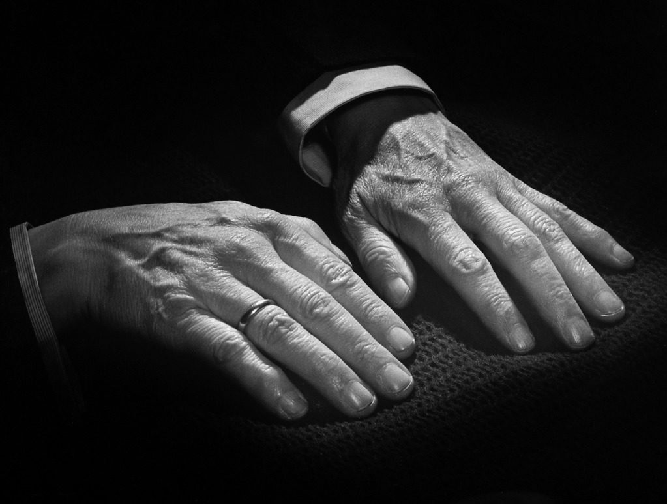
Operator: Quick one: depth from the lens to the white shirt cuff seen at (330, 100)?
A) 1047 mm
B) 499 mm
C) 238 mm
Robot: B) 499 mm
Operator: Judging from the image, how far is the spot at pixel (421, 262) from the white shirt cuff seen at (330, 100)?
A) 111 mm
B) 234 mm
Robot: A) 111 mm
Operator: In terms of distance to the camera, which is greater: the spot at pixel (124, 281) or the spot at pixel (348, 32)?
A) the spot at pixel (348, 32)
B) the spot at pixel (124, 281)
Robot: A) the spot at pixel (348, 32)
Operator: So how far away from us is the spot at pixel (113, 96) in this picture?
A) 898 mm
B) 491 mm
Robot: B) 491 mm
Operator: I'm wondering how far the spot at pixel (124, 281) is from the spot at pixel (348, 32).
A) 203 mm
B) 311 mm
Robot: A) 203 mm
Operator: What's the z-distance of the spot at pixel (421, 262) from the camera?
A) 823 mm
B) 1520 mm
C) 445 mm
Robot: C) 445 mm
